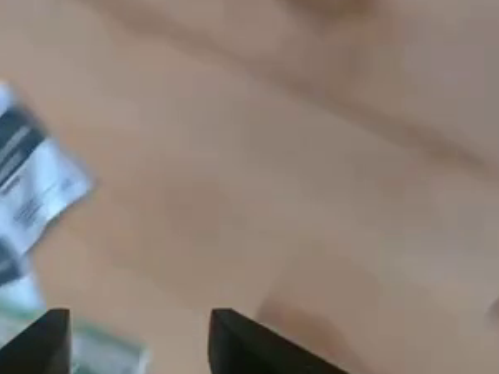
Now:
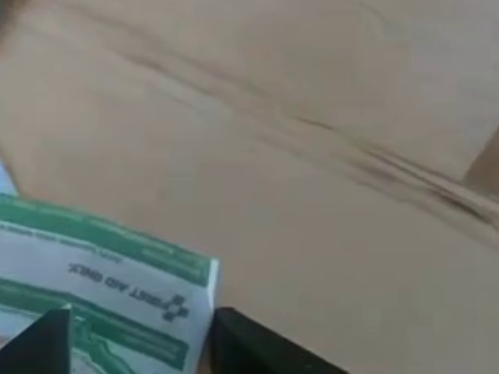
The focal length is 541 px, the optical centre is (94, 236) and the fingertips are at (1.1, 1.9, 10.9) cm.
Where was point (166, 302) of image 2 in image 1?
[122, 369]
